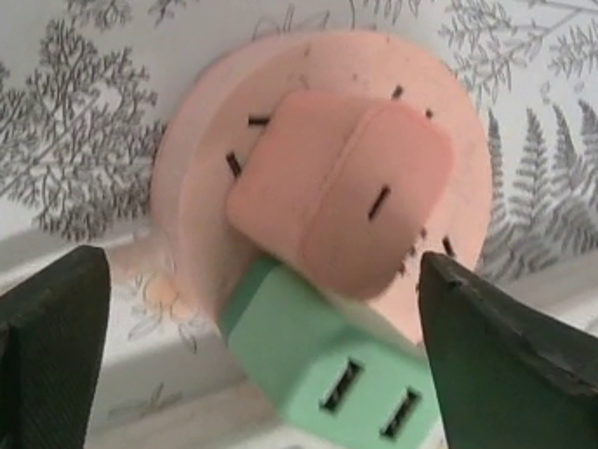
Does the extended centerline of the gripper come within 0.03 m of the round socket at (202, 124)? True or false?
=> True
i need the depth for the round socket at (202, 124)
Report lengths in metres. No need to be exact.
=> Approximately 0.17 m
